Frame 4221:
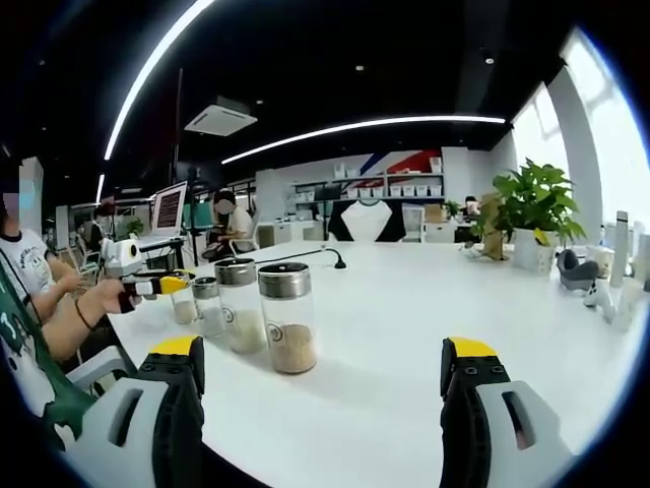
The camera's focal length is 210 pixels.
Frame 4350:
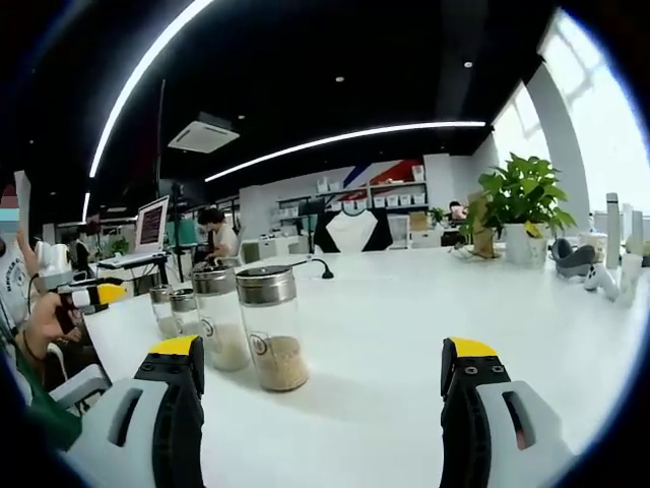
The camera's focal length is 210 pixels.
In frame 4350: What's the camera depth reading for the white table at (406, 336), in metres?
Depth: 0.259 m.

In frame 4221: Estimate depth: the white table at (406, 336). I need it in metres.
Roughly 0.271 m.

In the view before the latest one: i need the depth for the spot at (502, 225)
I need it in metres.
0.562 m or so.

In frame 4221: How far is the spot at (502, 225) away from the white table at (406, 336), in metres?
approx 0.624 m

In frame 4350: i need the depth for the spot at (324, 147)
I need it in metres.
Estimated at 4.776 m.

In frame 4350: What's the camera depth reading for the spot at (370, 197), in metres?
Roughly 5.108 m from the viewpoint.

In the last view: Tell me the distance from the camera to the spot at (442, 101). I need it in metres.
I'd estimate 2.511 m.

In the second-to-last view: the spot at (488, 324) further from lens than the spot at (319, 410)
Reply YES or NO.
YES.

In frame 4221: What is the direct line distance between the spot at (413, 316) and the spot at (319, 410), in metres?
About 0.232 m, straight-line.

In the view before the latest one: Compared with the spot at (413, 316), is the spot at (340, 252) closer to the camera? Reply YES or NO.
NO.

